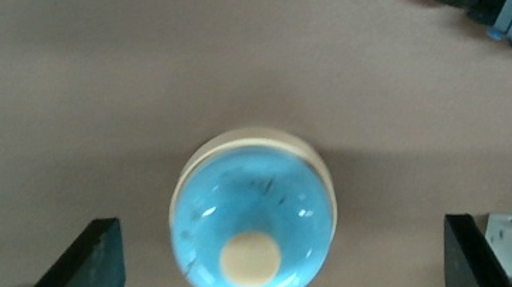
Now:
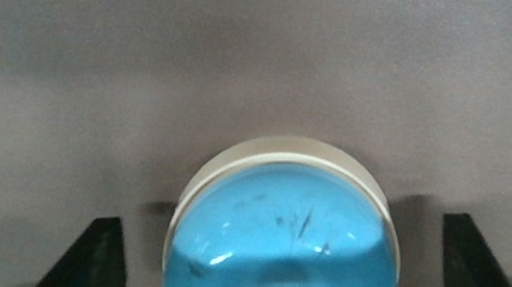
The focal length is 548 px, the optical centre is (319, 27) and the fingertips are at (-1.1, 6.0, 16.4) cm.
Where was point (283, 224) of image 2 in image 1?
[254, 186]
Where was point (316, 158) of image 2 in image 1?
[278, 143]
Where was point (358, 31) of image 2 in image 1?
[309, 54]
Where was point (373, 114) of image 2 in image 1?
[319, 111]
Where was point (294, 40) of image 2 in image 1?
[263, 59]
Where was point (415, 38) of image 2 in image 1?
[349, 59]
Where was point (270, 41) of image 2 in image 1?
[246, 60]
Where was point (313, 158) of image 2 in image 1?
[276, 143]
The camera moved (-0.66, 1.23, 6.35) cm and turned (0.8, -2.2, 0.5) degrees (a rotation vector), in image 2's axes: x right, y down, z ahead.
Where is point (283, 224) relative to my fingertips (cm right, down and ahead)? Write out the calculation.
Same point in image 1: (254, 186)
Lens distortion: small
Without the rotation = (254, 186) rotated by (-0.8, 2.2, -0.5) degrees = (276, 194)
Parallax in y = 194 - 224 = -30 px
Pixels from centre = 194 - 27 = 167 px
Depth = (focal length * move down - pixels from centre * move ahead) / parallax = (548 * 1.23 - 167 * 6.35) / (-30) = (674.04 - 1060.45) / (-30) = -386.41 / (-30) = 12.9 cm
Right of the camera = (x - centre x) * depth / focal length = (283 - 319) * 12.9 / 548 = -0.8 cm
Down from the camera = (y - centre y) * depth / focal length = (224 - 27) * 12.9 / 548 = 4.6 cm
Offset = (right, down, depth) - fingertips = (-0.8, 4.6, 12.9) - (-1.1, 6.0, 16.4) = (0.3, -1.4, -3.5) cm
Between the fingers? maybe
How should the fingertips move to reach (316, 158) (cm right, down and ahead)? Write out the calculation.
Same point in image 1: (278, 143)
Lens distortion: small
Without the rotation = (278, 143) rotated by (-0.8, 2.2, -0.5) degrees = (300, 151)
Parallax in x = 300 - 316 = -16 px
Pixels from centre = 300 - 319 = -19 px
Depth = (focal length * move right - pixels from centre * move ahead) / parallax = (548 * (-0.66) - (-19) * 6.35) / (-16) = (-361.68 - (-120.65)) / (-16) = -241.03 / (-16) = 15.1 cm
Right of the camera = (x - centre x) * depth / focal length = (316 - 319) * 15.1 / 548 = -0.1 cm
Down from the camera = (y - centre y) * depth / focal length = (158 - 27) * 15.1 / 548 = 3.6 cm
Offset = (right, down, depth) - fingertips = (-0.1, 3.6, 15.1) - (-1.1, 6.0, 16.4) = (1.0, -2.4, -1.3) cm
Between the fingers? no
